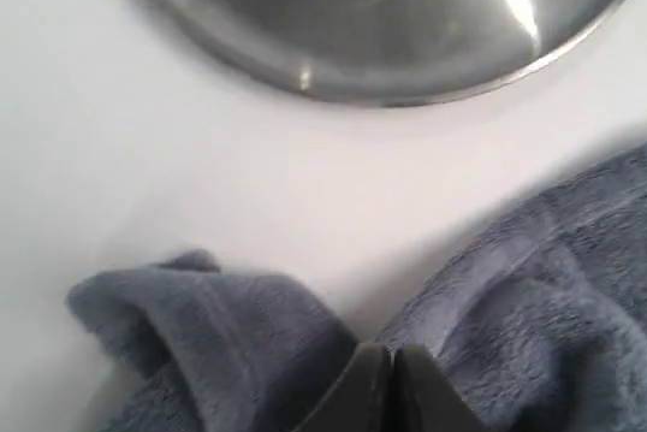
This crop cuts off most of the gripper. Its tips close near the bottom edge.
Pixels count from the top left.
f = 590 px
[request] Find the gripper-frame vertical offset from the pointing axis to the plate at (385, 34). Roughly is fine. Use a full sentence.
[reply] The gripper's vertical error to the plate at (385, 34), expressed in its own frame, is 7cm up.
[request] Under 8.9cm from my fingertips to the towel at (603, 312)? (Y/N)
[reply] N.
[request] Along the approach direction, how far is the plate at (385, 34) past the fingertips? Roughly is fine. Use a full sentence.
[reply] The approach depth from the fingertips to the plate at (385, 34) is about 18cm.
